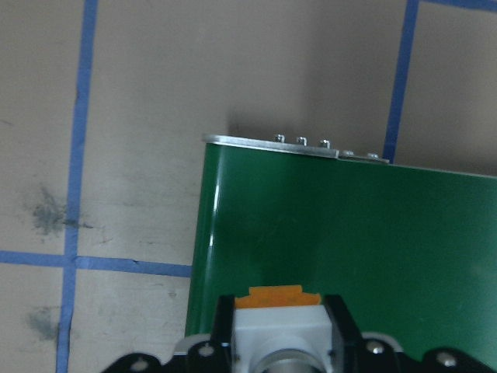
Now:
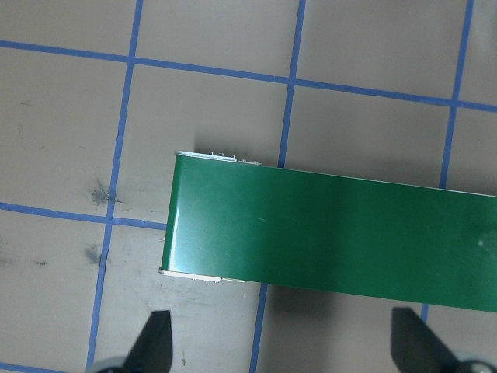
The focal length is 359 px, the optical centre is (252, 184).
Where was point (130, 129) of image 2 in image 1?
[102, 86]
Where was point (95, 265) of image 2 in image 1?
[50, 342]
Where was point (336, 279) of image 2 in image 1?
out of view
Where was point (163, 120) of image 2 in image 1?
[166, 67]
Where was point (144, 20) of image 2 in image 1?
out of view
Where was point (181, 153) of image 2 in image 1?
[218, 140]
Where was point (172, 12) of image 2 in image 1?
out of view
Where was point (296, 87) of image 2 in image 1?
[421, 5]
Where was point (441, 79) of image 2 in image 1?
out of view
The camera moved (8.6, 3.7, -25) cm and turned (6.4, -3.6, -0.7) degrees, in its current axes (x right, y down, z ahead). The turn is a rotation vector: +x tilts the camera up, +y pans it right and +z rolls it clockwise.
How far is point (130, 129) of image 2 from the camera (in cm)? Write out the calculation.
In image 1: (102, 86)
Lens distortion: small
Corrected for the turn = (102, 86) rotated by (-6.4, 3.6, 0.7) degrees = (132, 128)
Disparity in x = 132 - 130 = 2 px, too small to triangulate
Estimated depth ≈ 53.4 cm
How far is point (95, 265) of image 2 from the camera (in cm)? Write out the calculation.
In image 1: (50, 342)
Lens distortion: small
Corrected for the turn = (50, 342) rotated by (-6.4, 3.6, 0.7) degrees = (66, 384)
Disparity in y = 384 - 265 = 119 px
Pixels from centre = 384 - 184 = 200 px
Depth = (focal length × move down - pixels from centre × move ahead) / disparity = (359 × 3.7 - 200 × (-25)) / 119 = (1328.3 - (-5000)) / 119 = 6328.3 / 119 = 53.2 cm
